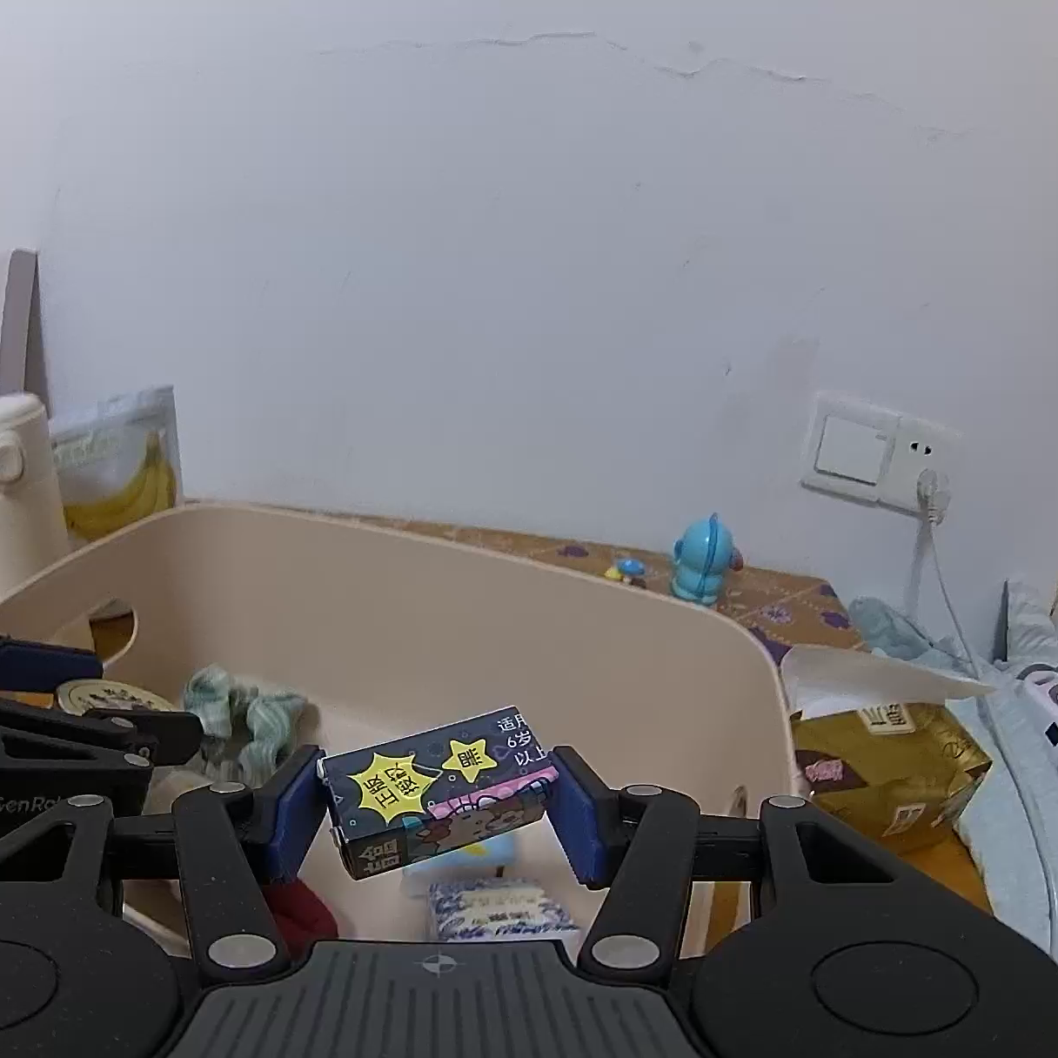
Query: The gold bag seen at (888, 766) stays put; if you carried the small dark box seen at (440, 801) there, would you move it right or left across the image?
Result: right
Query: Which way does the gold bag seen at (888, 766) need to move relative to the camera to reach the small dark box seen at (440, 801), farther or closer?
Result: closer
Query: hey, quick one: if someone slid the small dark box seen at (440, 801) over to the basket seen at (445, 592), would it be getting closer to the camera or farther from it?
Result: farther
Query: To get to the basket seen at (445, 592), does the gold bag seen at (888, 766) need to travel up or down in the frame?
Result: up
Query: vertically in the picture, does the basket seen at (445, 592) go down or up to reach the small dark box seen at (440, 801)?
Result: down
